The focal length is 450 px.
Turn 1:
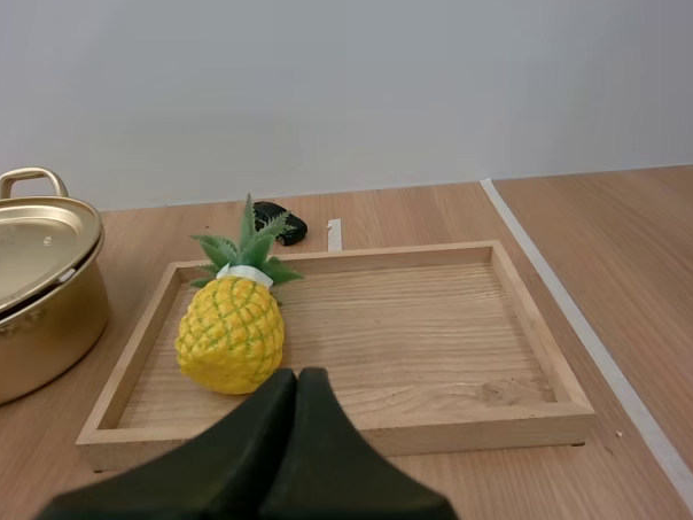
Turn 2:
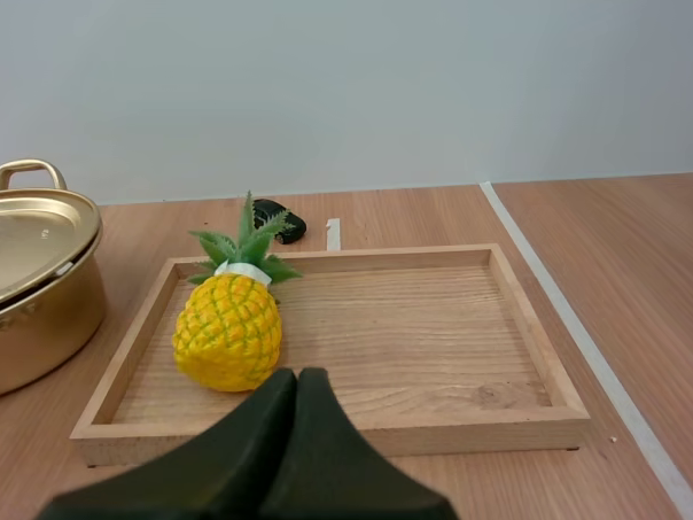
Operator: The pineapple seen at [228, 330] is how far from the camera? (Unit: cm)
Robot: Depth: 22.9 centimetres.
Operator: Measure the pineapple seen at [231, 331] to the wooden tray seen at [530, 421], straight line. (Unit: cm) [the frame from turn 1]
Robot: 15.8 centimetres or so.
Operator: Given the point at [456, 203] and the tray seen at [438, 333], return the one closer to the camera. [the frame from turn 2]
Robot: Should be the tray seen at [438, 333].
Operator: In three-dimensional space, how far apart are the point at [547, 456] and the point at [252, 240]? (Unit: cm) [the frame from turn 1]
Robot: Close to 21.6 centimetres.
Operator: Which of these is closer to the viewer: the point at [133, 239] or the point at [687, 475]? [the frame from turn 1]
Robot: Closer: the point at [687, 475]
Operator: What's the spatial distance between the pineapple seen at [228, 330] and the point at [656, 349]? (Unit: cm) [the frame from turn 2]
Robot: They're about 26.5 centimetres apart.
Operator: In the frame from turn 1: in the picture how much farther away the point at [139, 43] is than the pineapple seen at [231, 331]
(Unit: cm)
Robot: My estimate is 16.7 centimetres.
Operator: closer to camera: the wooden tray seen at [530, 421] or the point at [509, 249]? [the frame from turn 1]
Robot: Should be the wooden tray seen at [530, 421].
